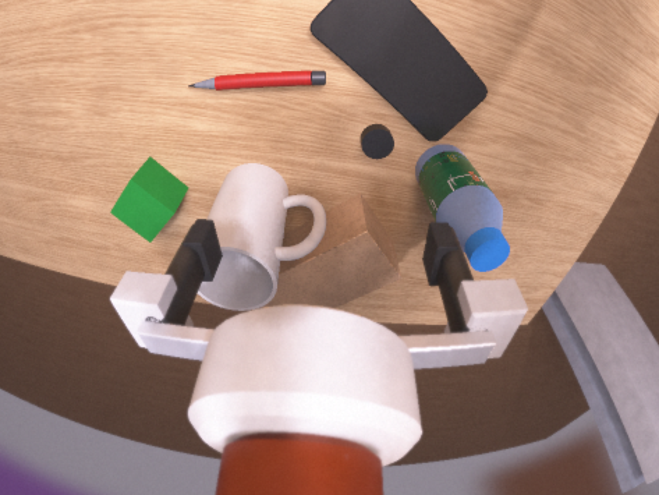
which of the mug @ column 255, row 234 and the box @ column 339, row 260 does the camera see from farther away box
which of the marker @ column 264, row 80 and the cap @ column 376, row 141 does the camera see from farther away cap
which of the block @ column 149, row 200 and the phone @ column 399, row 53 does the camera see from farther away block
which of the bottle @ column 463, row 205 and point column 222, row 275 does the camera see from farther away point column 222, row 275
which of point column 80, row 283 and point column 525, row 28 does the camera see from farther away point column 80, row 283
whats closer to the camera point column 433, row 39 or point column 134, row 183 point column 433, row 39
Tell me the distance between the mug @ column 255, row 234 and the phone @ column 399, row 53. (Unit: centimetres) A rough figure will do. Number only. 17
